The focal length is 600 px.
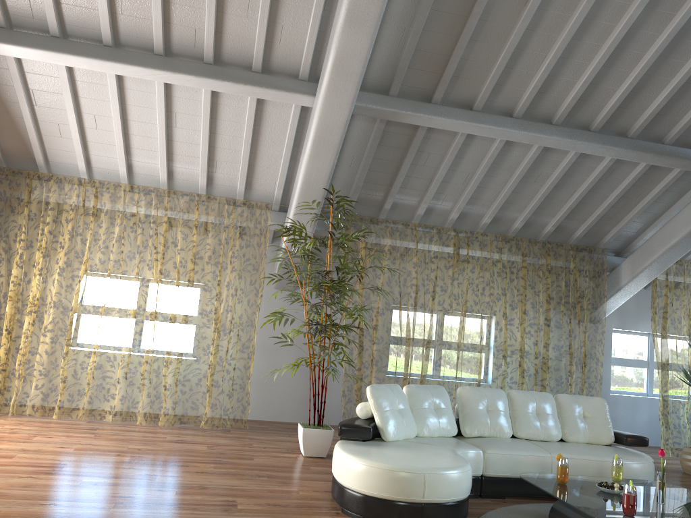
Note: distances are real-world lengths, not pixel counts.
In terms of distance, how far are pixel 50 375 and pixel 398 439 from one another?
11.8 metres

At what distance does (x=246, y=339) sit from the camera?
43.4 ft

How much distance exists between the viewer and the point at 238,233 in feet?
43.6

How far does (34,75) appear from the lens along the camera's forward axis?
18.1ft

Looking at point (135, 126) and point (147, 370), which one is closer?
point (135, 126)

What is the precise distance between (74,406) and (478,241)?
9.74 meters

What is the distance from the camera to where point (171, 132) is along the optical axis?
6139mm

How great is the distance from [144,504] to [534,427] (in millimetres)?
3245

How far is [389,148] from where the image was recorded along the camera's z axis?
20.8 feet

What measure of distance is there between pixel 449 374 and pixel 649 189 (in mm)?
6136

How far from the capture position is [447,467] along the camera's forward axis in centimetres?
378

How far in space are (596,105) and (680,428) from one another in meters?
9.73

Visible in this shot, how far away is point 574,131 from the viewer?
5.99 metres

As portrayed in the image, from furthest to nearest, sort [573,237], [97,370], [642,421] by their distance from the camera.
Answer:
[97,370] > [642,421] > [573,237]

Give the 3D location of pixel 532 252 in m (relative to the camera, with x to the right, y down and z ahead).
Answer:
(3.94, -0.13, 12.59)

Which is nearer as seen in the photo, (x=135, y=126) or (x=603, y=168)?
(x=135, y=126)

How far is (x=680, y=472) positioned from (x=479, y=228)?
11.5ft

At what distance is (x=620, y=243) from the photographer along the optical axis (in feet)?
25.8

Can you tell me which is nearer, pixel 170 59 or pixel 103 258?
pixel 170 59

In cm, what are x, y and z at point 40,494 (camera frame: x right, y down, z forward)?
(-186, 144, 366)

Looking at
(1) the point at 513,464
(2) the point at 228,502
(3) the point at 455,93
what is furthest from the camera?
(3) the point at 455,93

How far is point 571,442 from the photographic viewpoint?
17.3ft

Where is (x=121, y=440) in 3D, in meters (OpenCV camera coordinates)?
(-2.04, 1.66, 5.45)
